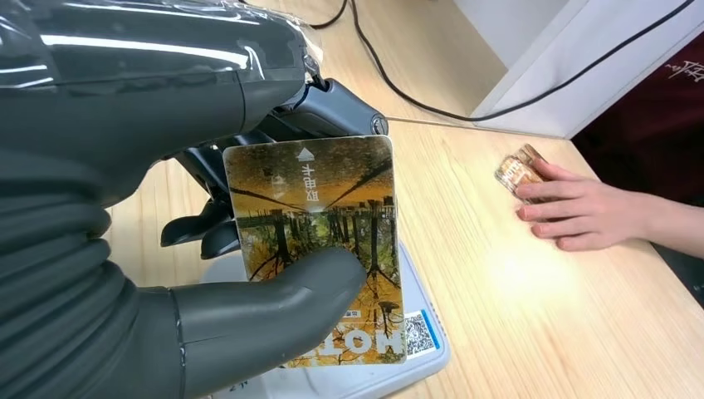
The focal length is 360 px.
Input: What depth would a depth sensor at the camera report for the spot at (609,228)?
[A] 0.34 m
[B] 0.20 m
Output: A
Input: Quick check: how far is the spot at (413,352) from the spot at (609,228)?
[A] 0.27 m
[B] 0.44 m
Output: A
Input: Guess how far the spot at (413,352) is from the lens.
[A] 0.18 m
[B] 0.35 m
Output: A
